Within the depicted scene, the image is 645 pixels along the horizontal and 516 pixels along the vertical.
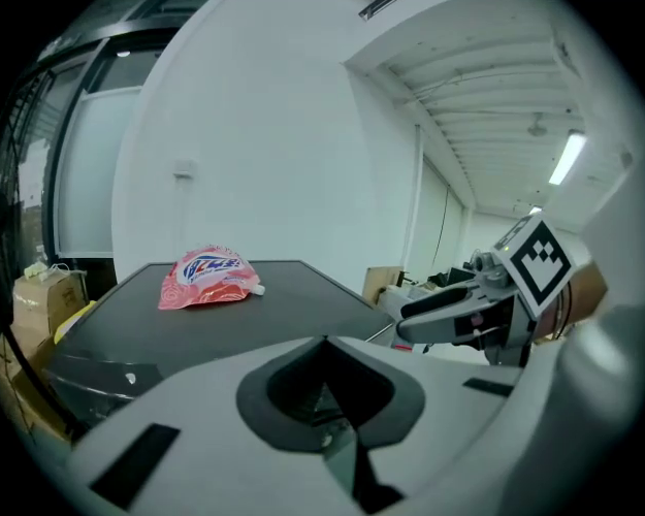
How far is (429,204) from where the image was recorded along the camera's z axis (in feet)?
6.210

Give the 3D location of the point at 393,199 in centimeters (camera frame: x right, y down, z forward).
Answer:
(66.2, -54.4, 132.5)

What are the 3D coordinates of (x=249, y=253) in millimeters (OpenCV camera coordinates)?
(-398, -26, 797)

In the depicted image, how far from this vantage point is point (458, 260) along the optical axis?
3015mm

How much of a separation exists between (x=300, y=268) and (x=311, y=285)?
151mm

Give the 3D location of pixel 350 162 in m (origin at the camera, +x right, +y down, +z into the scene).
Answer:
(0.196, -0.673, 0.986)

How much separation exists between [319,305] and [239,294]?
16.6cm

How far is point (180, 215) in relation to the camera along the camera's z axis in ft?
1.870

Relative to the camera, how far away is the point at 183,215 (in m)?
0.578

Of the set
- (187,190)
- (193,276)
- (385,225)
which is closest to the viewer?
(193,276)

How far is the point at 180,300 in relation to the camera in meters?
0.225

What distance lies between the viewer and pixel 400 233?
4.948 ft

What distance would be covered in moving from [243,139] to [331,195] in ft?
2.005

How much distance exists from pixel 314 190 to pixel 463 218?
3985 millimetres

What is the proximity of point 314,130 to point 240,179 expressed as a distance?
1.762ft

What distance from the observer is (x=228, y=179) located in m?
0.652

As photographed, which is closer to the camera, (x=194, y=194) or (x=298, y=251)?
(x=194, y=194)

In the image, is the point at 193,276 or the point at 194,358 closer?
the point at 194,358

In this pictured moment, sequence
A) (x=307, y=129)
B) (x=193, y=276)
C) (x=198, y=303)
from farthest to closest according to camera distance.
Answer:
(x=307, y=129), (x=193, y=276), (x=198, y=303)

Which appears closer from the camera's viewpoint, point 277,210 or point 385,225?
point 277,210

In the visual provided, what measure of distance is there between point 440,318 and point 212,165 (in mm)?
943

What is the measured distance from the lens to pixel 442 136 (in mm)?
1385

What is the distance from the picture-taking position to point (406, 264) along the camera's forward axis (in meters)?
1.642
